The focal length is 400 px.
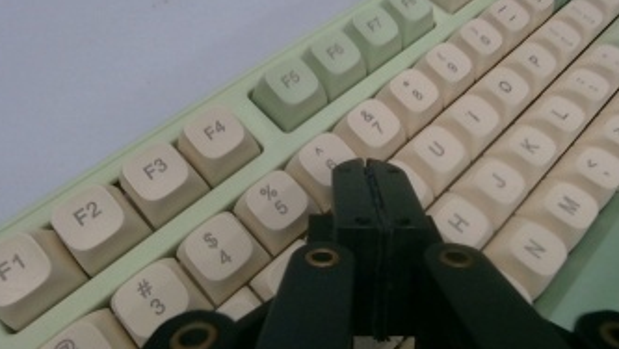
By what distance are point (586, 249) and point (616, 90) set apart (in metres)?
0.068

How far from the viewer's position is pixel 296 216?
0.345 ft

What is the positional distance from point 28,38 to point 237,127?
13.4 cm

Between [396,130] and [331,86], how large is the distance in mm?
25

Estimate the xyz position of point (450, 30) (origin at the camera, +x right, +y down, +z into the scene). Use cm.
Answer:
(5.3, -5.4, 14.8)

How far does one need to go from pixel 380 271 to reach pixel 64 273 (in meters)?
0.074

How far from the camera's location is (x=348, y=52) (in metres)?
0.130

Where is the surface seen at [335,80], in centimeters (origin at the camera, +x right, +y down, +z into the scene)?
(0.8, -3.0, 12.7)

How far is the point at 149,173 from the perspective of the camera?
4.14 inches

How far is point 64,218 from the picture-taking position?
0.098m

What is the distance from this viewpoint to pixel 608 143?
0.124 metres

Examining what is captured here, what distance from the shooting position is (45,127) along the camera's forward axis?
0.158 meters

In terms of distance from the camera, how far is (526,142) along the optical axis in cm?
12.3

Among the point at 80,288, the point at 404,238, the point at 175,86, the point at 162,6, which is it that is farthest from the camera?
the point at 162,6

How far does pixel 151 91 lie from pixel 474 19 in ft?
0.423

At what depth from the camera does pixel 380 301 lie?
0.245 feet

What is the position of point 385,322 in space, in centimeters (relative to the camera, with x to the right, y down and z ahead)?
(1.4, 2.7, 7.4)

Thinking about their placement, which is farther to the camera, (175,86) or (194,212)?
(175,86)

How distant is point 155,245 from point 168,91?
84 millimetres

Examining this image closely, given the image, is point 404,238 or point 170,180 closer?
point 404,238

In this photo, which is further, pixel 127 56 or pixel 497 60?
pixel 127 56

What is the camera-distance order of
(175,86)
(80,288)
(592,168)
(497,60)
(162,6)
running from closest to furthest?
(80,288) < (592,168) < (497,60) < (175,86) < (162,6)

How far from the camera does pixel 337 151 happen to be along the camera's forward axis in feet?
0.374
